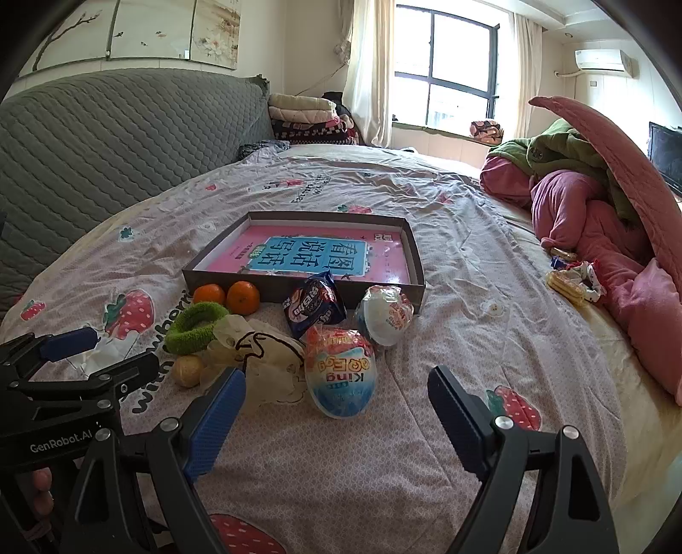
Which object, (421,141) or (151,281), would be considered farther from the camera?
(421,141)

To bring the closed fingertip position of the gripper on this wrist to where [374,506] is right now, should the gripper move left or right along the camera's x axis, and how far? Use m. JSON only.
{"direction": "right", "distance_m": 0.023}

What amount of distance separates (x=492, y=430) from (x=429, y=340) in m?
0.195

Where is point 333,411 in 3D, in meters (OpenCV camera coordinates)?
(-0.004, 0.081, 0.176)

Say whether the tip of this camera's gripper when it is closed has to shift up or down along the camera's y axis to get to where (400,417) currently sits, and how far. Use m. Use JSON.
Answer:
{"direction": "down", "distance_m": 0.058}

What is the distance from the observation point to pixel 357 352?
0.607 feet

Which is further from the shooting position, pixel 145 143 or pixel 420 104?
pixel 420 104

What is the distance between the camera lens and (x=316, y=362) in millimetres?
186

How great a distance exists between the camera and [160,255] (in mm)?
387

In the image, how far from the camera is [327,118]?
5.391 feet

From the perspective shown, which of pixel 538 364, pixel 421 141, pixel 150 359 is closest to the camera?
pixel 150 359

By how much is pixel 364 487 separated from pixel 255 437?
0.086 metres

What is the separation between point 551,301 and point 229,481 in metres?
0.437

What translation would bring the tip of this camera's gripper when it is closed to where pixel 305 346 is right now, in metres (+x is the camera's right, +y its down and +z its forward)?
(-0.027, 0.001, 0.075)

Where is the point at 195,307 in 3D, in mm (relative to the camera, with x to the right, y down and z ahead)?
(-156, 9, 254)

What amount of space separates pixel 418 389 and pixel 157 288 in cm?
35.3

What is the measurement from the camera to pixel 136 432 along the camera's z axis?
0.155 m

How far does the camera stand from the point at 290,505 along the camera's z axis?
132mm

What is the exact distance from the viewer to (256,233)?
456 millimetres

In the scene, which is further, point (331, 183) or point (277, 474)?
point (331, 183)

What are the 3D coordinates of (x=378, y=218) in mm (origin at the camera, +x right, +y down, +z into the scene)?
(72, -145, 458)

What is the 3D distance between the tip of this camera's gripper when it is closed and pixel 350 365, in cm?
4.9

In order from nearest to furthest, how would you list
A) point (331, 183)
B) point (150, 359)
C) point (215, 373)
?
point (150, 359) < point (215, 373) < point (331, 183)

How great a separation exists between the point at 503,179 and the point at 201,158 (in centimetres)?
128.3

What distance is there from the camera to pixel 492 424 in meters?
0.067

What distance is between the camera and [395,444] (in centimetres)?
17.0

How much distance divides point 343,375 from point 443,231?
16.59 inches
